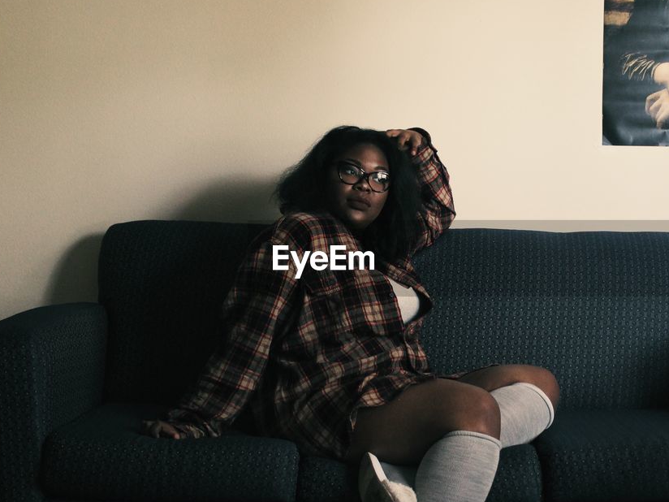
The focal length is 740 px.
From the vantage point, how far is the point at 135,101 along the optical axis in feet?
7.33

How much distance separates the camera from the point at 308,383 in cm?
159

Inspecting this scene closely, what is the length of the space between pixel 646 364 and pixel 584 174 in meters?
0.61

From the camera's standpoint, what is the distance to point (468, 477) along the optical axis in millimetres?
1299

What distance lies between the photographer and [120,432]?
157 centimetres

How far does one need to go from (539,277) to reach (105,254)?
1.17 metres

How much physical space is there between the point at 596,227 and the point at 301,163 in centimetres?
93

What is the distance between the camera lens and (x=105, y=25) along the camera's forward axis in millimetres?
2224

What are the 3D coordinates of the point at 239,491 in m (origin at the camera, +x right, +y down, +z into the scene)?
(-0.18, 0.46, 1.45)

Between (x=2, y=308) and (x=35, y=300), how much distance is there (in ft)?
0.31

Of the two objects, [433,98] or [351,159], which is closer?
[351,159]

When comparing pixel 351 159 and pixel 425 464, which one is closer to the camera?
pixel 425 464

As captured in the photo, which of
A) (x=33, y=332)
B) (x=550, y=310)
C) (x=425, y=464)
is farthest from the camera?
(x=550, y=310)

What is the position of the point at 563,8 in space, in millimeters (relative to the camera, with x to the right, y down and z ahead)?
(680, -719, 2152)

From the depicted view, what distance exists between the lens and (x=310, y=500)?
1.45m

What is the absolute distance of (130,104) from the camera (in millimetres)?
2235

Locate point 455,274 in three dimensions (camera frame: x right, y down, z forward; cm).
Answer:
(32, 6, 196)

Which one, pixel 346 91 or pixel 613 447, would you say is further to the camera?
pixel 346 91

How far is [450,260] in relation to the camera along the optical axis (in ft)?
6.48

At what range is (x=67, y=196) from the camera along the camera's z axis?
7.38ft

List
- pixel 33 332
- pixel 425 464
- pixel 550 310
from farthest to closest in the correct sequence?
pixel 550 310 > pixel 33 332 > pixel 425 464

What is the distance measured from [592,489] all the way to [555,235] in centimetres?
79

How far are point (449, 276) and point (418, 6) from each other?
2.70 feet
